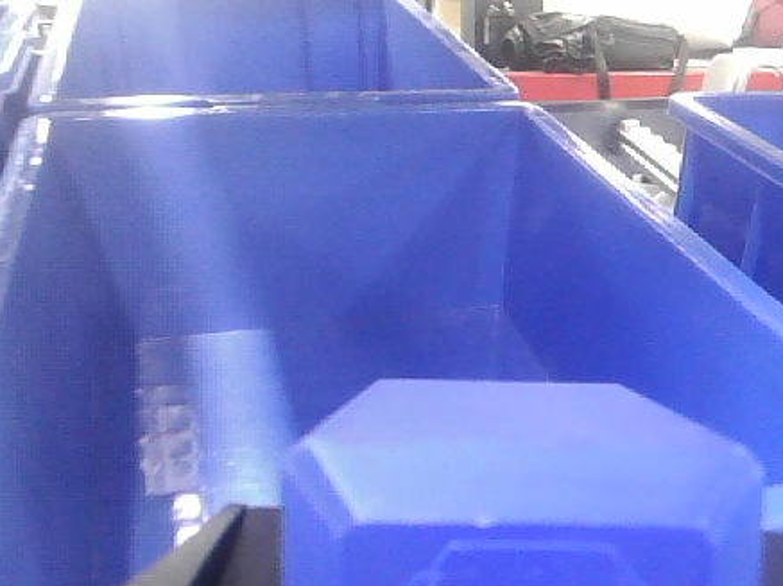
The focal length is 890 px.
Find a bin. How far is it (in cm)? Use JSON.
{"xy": [162, 52], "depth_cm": 95.8}
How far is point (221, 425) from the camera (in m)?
0.59
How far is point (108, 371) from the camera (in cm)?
59.8
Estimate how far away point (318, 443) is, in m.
0.08
